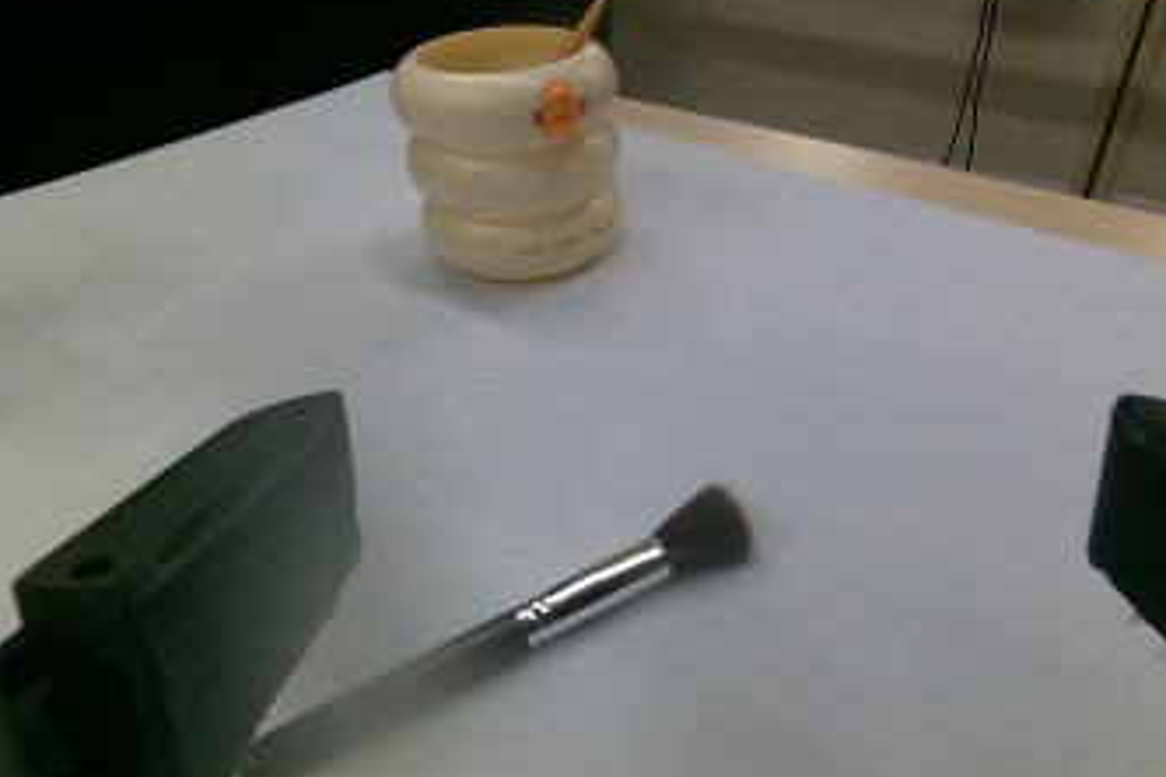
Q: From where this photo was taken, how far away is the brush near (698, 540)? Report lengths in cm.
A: Looks like 22.6 cm.
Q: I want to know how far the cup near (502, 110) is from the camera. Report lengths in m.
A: I'd say 0.312 m.
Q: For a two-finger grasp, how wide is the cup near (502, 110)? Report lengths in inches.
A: roughly 3.8 in
